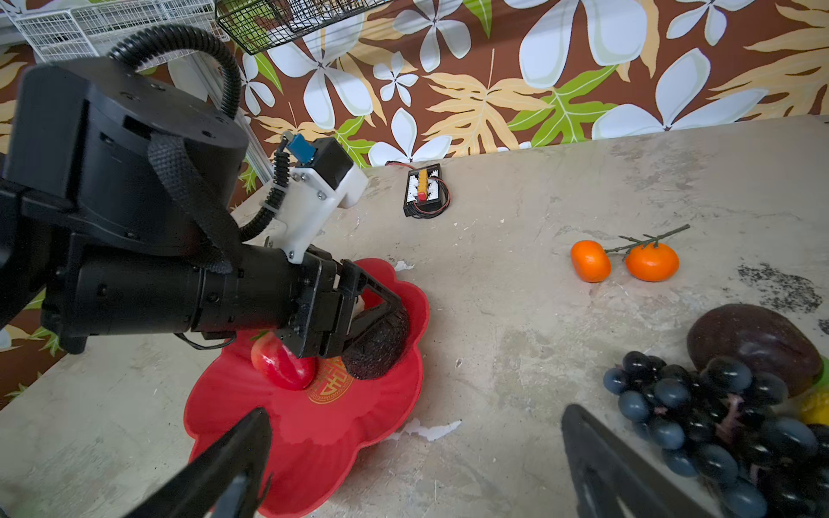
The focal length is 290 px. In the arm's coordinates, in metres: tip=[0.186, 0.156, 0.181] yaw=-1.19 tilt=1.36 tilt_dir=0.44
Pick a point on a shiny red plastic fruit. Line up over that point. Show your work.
Shiny red plastic fruit: at (283, 365)
Where the gripper would land: below the image
Error right in the image ≈ -0.180 m
Error up in the image ≈ 0.132 m
Image right, in the arm's axes = (cos(yaw), sin(yaw)) = (cos(-1.19), sin(-1.19)) = (0.372, -0.928)
Image up, in the arm's axes = (-sin(yaw), cos(yaw)) = (0.928, 0.372)
Move = error right * image right + error up * image up = -0.180 * (0.372, -0.928) + 0.132 * (0.928, 0.372) = (0.056, 0.216) m
Goal = tip + move = (0.186, 0.156) + (0.056, 0.216) = (0.242, 0.372) m
Distance to move = sqrt(0.056^2 + 0.216^2) = 0.223 m
Lined up to begin with (within 0.02 m)? 0.223 >= 0.02, so no
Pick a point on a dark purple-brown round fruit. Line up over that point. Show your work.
Dark purple-brown round fruit: at (754, 346)
Where the gripper would land: below the image
Error right in the image ≈ 0.198 m
Error up in the image ≈ 0.070 m
Image right, in the arm's axes = (cos(yaw), sin(yaw)) = (cos(-1.19), sin(-1.19)) = (0.372, -0.928)
Image up, in the arm's axes = (-sin(yaw), cos(yaw)) = (0.928, 0.372)
Move = error right * image right + error up * image up = 0.198 * (0.372, -0.928) + 0.070 * (0.928, 0.372) = (0.139, -0.158) m
Goal = tip + move = (0.186, 0.156) + (0.139, -0.158) = (0.325, -0.002) m
Distance to move = sqrt(0.139^2 + (-0.158)^2) = 0.210 m
Lined up to begin with (within 0.02 m)? 0.210 >= 0.02, so no
